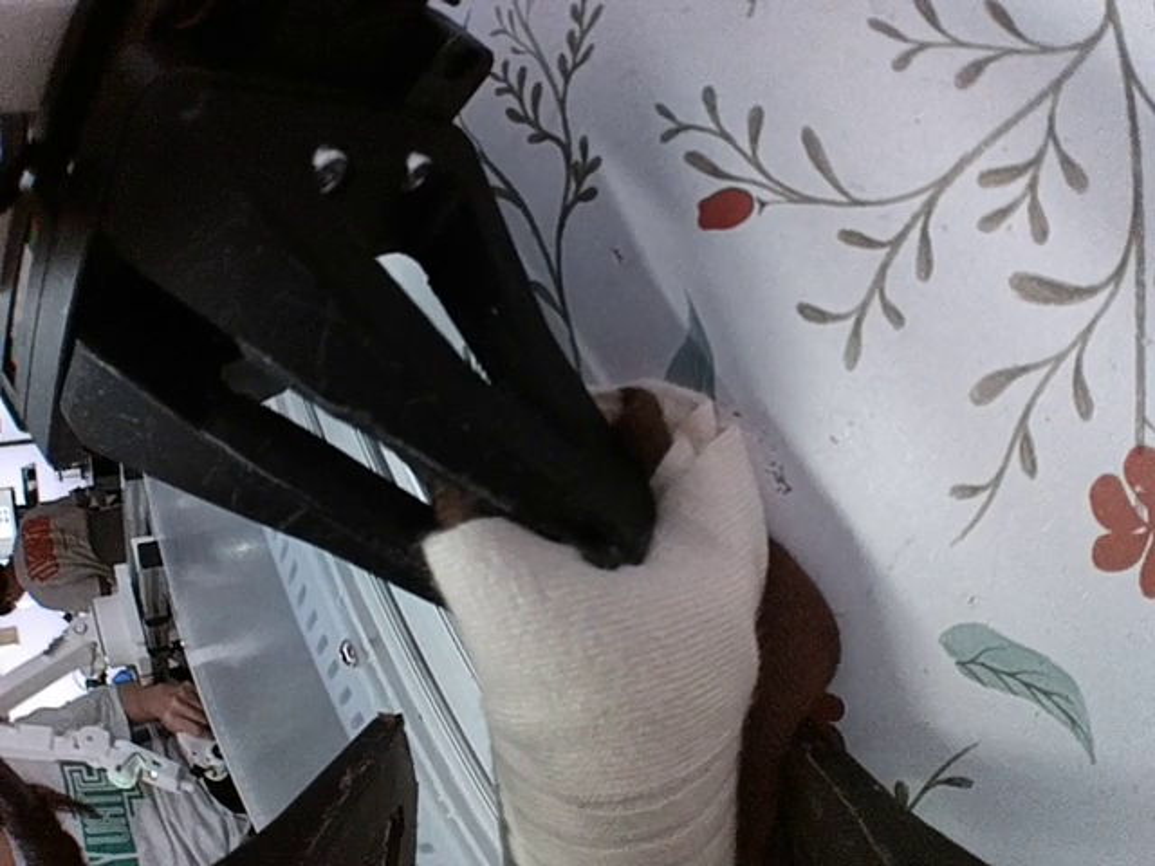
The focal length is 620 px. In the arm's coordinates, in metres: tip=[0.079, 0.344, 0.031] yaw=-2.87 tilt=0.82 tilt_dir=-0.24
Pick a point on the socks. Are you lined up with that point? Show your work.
Socks: at (614, 668)
Going straight down, the gripper lands at: (588, 743)
Error right in the picture: about 0.020 m
Error up in the picture: about 0.027 m
Picture right, in the arm's axes = (cos(yaw), sin(yaw)) = (cos(-2.87), sin(-2.87)) = (-0.963, -0.268)
Picture up, in the arm's axes = (-sin(yaw), cos(yaw)) = (0.268, -0.963)
Move = error right * picture right + error up * picture up = 0.020 * (-0.963, -0.268) + 0.027 * (0.268, -0.963) = (-0.012, -0.031) m
Target = tip + move = (0.079, 0.344) + (-0.012, -0.031) = (0.067, 0.313) m
Length of the move = sqrt((-0.012)^2 + (-0.031)^2) = 0.033 m
Lined up (within 0.02 m)? 0.033 >= 0.02, so no
